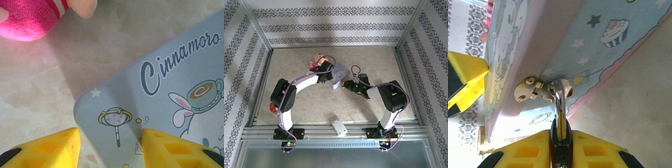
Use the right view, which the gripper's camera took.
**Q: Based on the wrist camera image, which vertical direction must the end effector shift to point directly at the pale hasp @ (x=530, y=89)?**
That's a move up.

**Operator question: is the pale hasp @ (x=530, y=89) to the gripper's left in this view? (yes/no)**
Yes

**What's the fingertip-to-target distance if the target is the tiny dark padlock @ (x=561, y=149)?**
It's 2.4 centimetres.

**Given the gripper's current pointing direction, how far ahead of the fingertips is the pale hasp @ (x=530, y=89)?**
That'd be 0.8 centimetres.

